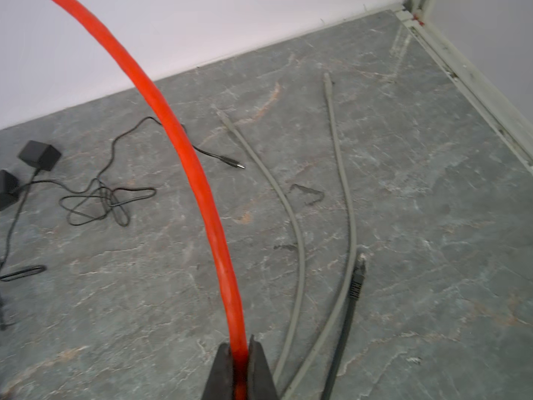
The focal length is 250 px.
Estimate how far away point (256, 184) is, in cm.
32.3
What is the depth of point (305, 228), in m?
0.285
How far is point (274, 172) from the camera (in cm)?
32.5
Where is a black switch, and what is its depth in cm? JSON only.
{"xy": [38, 155], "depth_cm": 39.4}
